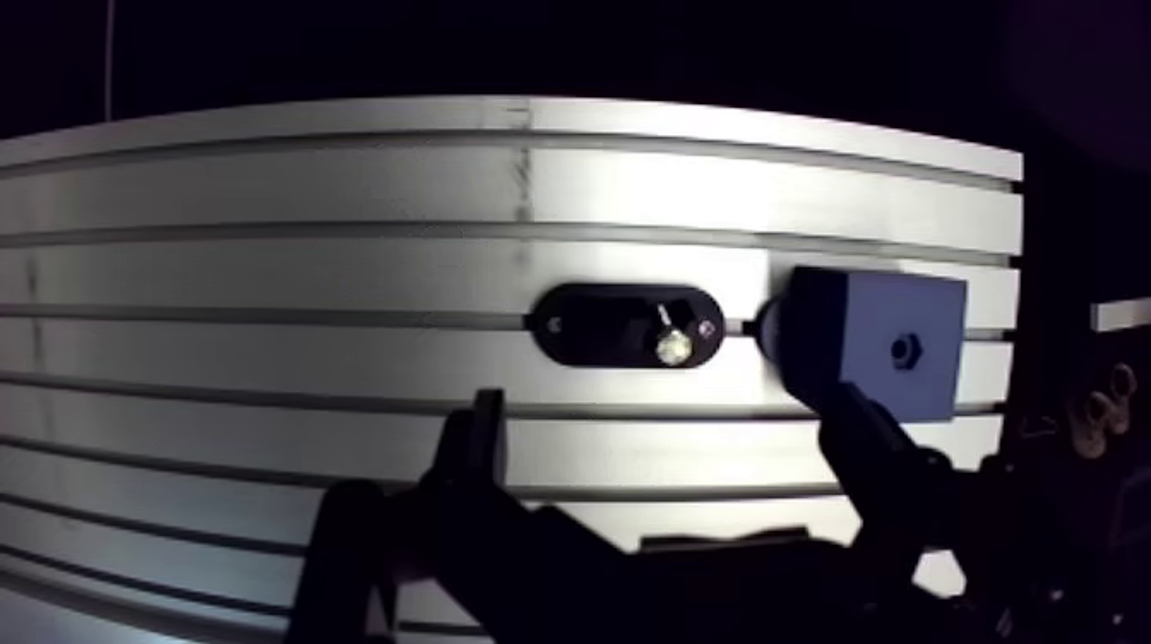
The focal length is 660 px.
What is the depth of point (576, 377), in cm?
36.4
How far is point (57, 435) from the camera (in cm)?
36.8
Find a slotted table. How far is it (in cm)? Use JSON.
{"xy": [257, 223], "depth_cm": 35.3}
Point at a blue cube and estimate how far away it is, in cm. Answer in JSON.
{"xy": [872, 339], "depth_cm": 29.0}
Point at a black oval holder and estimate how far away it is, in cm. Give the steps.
Position in the image: (600, 322)
Endpoints: (626, 283), (626, 367)
Size in the image = 367 - 283 = 84 px
True size ≈ 4.5 cm
Depth = focal length × true size / size in the image = 660 × 4.5 / 84 = 35.4 cm
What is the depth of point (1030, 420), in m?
1.389
